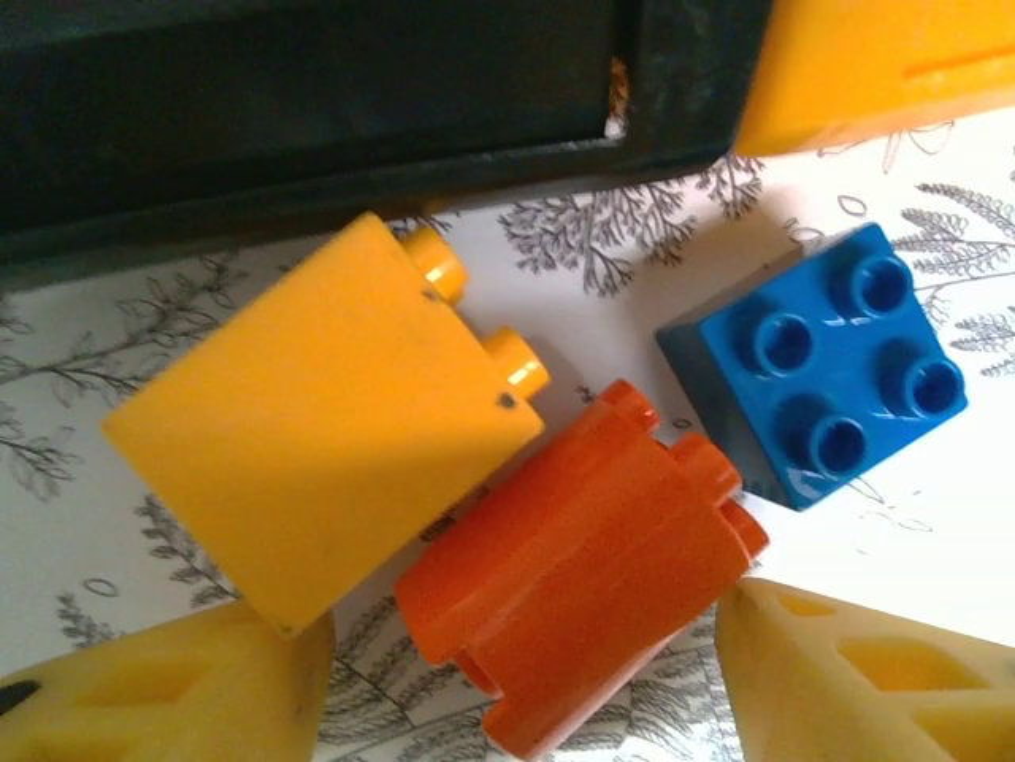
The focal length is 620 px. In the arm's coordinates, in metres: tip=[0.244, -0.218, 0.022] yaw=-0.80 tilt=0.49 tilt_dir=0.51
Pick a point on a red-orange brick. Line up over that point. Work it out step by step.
Red-orange brick: pixel (579, 588)
Going straight down, the gripper lands at: (524, 608)
Offset right in the picture ≈ 0.005 m
Offset up in the picture ≈ 0.009 m
Picture right, in the arm's axes = (cos(yaw), sin(yaw)) = (cos(-0.80), sin(-0.80)) = (0.697, -0.717)
Picture up, in the arm's axes = (-sin(yaw), cos(yaw)) = (0.717, 0.697)
Move = offset right × picture right + offset up × picture up = 0.005 × (0.697, -0.717) + 0.009 × (0.717, 0.697) = (0.010, 0.003) m
Goal = tip + move = (0.244, -0.218) + (0.010, 0.003) = (0.254, -0.215) m
Length of the move = √(0.010² + 0.003²) = 0.010 m
Lined up before moving (within 0.02 m)? 0.010 < 0.02, so yes
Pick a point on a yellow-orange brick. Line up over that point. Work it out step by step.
Yellow-orange brick: pixel (317, 421)
Going straight down, the gripper lands at: (524, 608)
Offset right in the picture ≈ -0.025 m
Offset up in the picture ≈ 0.030 m
Picture right, in the arm's axes = (cos(yaw), sin(yaw)) = (cos(-0.80), sin(-0.80)) = (0.697, -0.717)
Picture up, in the arm's axes = (-sin(yaw), cos(yaw)) = (0.717, 0.697)
Move = offset right × picture right + offset up × picture up = -0.025 × (0.697, -0.717) + 0.030 × (0.717, 0.697) = (0.004, 0.039) m
Goal = tip + move = (0.244, -0.218) + (0.004, 0.039) = (0.248, -0.179) m
Length of the move = √(0.004² + 0.039²) = 0.039 m
Lined up before moving (within 0.02 m)? 0.039 ≥ 0.02, so no
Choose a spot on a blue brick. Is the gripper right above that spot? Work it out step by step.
Blue brick: pixel (817, 365)
Going straight down, the gripper lands at: (524, 608)
Offset right in the picture ≈ 0.040 m
Offset up in the picture ≈ 0.036 m
Picture right, in the arm's axes = (cos(yaw), sin(yaw)) = (cos(-0.80), sin(-0.80)) = (0.697, -0.717)
Picture up, in the arm's axes = (-sin(yaw), cos(yaw)) = (0.717, 0.697)
Move = offset right × picture right + offset up × picture up = 0.040 × (0.697, -0.717) + 0.036 × (0.717, 0.697) = (0.054, -0.004) m
Goal = tip + move = (0.244, -0.218) + (0.054, -0.004) = (0.298, -0.222) m
Length of the move = √(0.054² + (-0.004)²) = 0.054 m
Lined up (within 0.02 m)? 0.054 ≥ 0.02, so no
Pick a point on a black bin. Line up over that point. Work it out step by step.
Black bin: pixel (317, 111)
Going straight down, the gripper lands at: (524, 608)
Offset right in the picture ≈ -0.024 m
Offset up in the picture ≈ 0.063 m
Picture right, in the arm's axes = (cos(yaw), sin(yaw)) = (cos(-0.80), sin(-0.80)) = (0.697, -0.717)
Picture up, in the arm's axes = (-sin(yaw), cos(yaw)) = (0.717, 0.697)
Move = offset right × picture right + offset up × picture up = -0.024 × (0.697, -0.717) + 0.063 × (0.717, 0.697) = (0.028, 0.061) m
Goal = tip + move = (0.244, -0.218) + (0.028, 0.061) = (0.272, -0.157) m
Length of the move = √(0.028² + 0.061²) = 0.067 m
Lined up before moving (within 0.02 m)? 0.067 ≥ 0.02, so no
